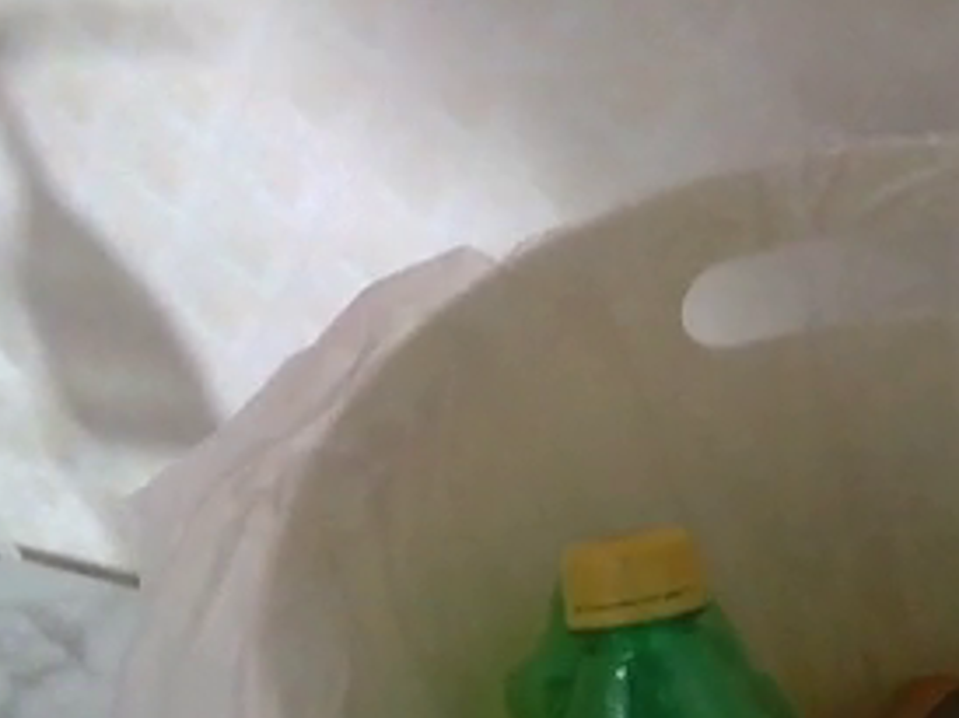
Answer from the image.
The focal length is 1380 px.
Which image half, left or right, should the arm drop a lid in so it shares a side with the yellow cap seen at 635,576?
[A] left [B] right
[B] right
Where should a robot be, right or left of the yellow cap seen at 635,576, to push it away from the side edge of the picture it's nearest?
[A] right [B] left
[A] right
